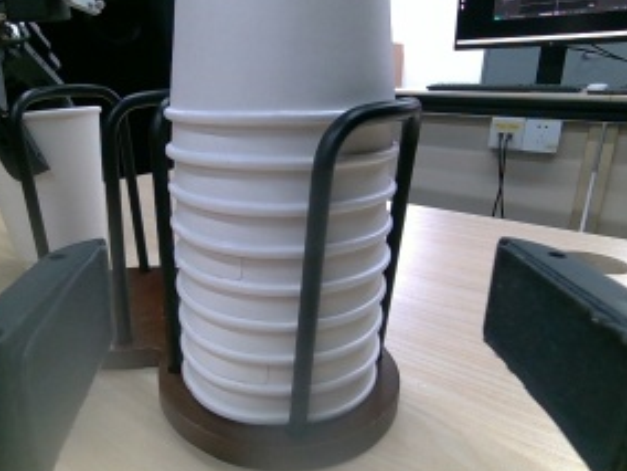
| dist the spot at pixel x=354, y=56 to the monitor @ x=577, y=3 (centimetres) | 173.9 |
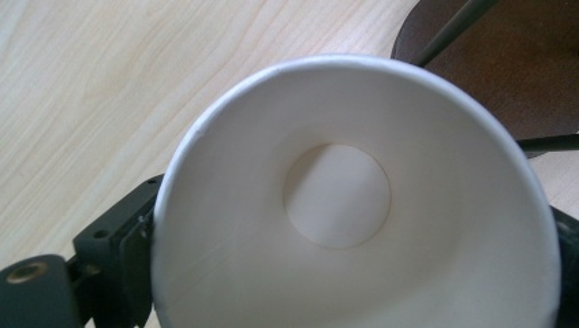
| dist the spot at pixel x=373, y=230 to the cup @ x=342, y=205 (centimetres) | 1.8 |
